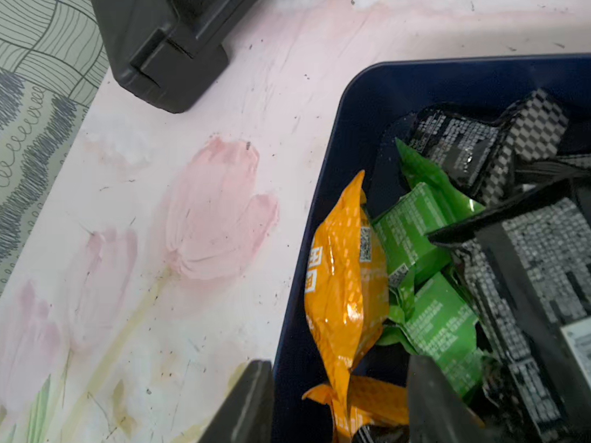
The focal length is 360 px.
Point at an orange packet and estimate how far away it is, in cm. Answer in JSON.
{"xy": [346, 278], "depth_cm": 14.7}
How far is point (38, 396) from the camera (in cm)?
31.5
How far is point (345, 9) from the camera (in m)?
0.270
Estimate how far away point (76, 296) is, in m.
0.328
